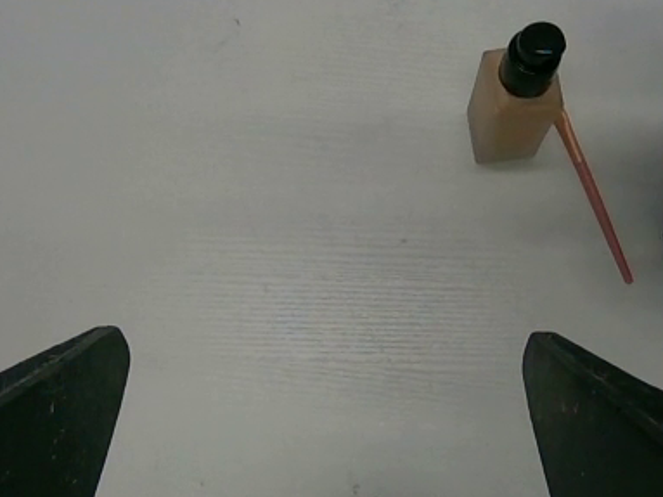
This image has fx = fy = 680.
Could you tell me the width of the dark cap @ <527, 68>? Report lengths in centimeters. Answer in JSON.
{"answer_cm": 2.1}
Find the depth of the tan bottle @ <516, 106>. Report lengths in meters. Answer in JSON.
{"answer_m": 0.290}
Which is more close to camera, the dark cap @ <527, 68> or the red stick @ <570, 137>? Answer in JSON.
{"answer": "dark cap"}
